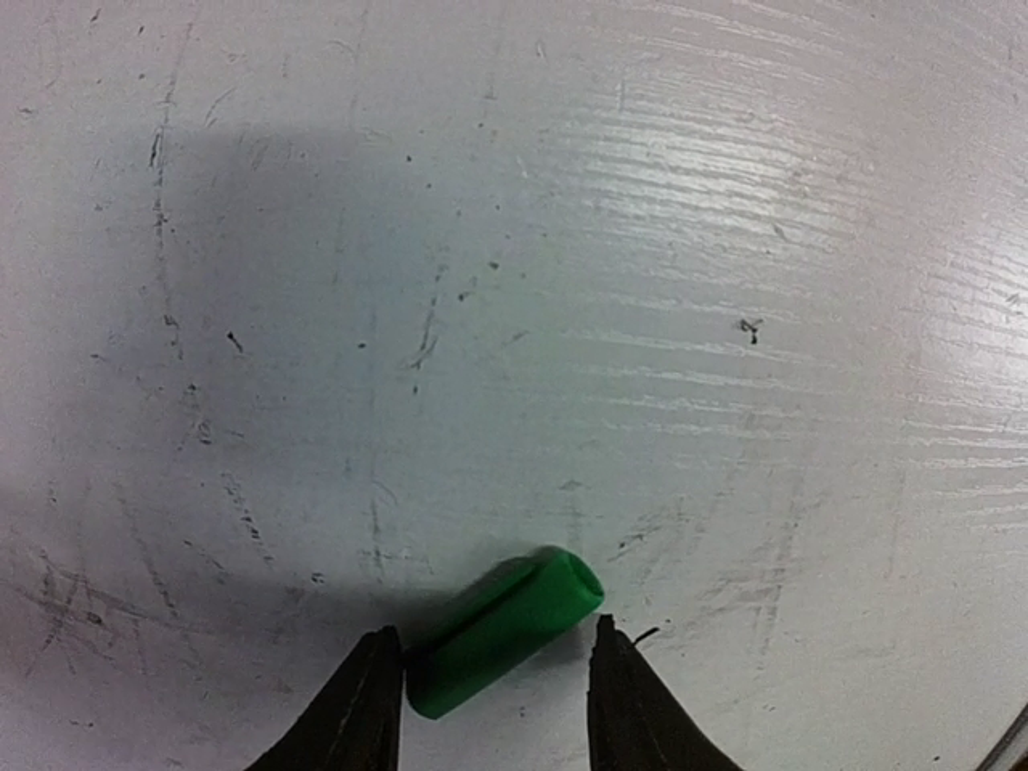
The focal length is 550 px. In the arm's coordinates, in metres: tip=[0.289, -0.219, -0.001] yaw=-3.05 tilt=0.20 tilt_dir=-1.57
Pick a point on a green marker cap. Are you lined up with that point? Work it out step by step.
Green marker cap: pixel (537, 595)
Spot straight below the gripper: (502, 652)
Gap right in the image ~ 0.006 m
Gap up in the image ~ 0.015 m
Image right, in the arm's axes = (cos(yaw), sin(yaw)) = (cos(-3.05), sin(-3.05)) = (-0.996, -0.091)
Image up, in the arm's axes = (-sin(yaw), cos(yaw)) = (0.091, -0.996)
Move = gap right * image right + gap up * image up = 0.006 * (-0.996, -0.091) + 0.015 * (0.091, -0.996) = (-0.005, -0.015) m
Goal = tip + move = (0.289, -0.219) + (-0.005, -0.015) = (0.284, -0.234) m
Length of the move = sqrt((-0.005)**2 + (-0.015)**2) = 0.016 m
Lined up (within 0.02 m)? 0.016 < 0.02, so yes
